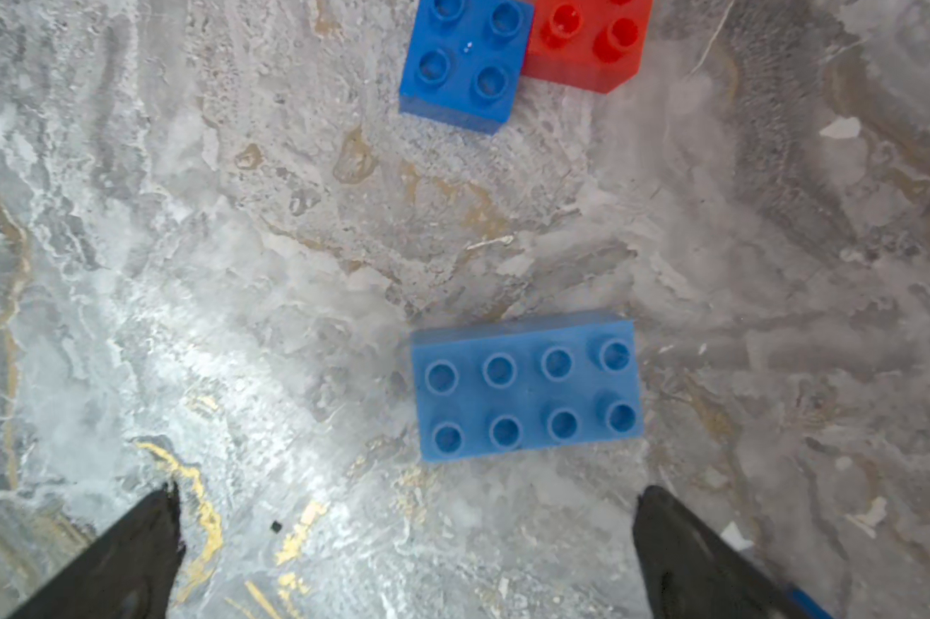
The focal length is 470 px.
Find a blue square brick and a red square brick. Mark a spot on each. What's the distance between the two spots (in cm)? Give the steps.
Blue square brick: at (464, 53), depth ≈ 13.2 cm
Red square brick: at (592, 13), depth ≈ 13.3 cm
Difference across the image ≈ 3.8 cm
Depth difference = 13.3 - 13.2 = 0.1 cm
Total distance = sqrt(difference across the image^2 + depth difference^2) = sqrt(3.8^2 + 0.1^2) = 3.8 cm
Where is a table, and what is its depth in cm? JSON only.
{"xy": [15, 212], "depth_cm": 15.0}
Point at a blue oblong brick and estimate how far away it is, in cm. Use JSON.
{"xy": [526, 387], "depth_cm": 13.3}
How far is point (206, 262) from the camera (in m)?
0.151
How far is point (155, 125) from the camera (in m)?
0.149
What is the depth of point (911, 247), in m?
0.153
